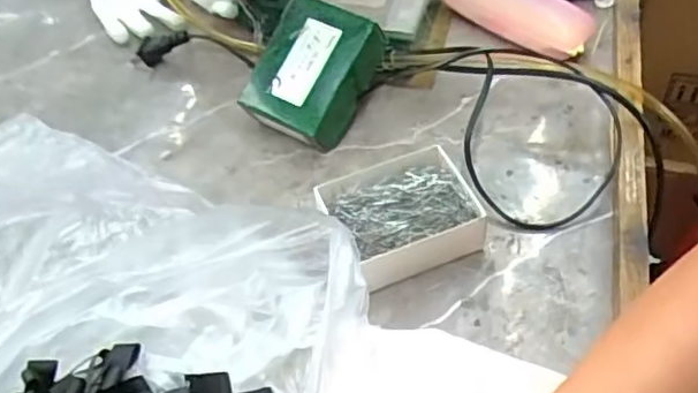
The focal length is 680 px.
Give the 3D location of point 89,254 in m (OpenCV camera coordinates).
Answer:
(-0.175, 0.039, 0.474)

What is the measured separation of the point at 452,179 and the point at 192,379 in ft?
0.72

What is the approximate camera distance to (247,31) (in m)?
0.66

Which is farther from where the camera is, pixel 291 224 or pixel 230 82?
pixel 230 82

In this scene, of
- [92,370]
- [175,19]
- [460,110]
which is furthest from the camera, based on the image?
[175,19]

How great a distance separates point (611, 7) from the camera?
2.124 ft

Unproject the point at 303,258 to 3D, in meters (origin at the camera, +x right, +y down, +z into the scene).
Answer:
(-0.030, 0.042, 0.456)

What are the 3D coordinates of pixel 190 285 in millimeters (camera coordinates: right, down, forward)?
(-106, 60, 465)

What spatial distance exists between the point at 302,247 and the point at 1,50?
0.41m

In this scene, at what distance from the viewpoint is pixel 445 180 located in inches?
18.90

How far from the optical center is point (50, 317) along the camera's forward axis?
1.431 ft

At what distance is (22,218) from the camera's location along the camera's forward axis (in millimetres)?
485

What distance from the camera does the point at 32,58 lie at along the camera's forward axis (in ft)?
2.21

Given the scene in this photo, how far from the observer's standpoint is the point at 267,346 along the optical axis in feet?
1.41

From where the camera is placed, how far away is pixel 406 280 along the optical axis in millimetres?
471

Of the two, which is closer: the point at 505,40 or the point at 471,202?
the point at 471,202

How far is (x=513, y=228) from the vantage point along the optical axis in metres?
0.50

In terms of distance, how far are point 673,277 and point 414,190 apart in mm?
182

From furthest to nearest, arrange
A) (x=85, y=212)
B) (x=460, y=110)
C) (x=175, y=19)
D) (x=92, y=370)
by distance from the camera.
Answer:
(x=175, y=19) → (x=460, y=110) → (x=85, y=212) → (x=92, y=370)

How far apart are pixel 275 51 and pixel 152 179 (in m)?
0.14

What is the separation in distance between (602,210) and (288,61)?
271mm

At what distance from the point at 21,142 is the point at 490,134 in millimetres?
391

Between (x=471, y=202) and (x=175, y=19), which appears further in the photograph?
(x=175, y=19)
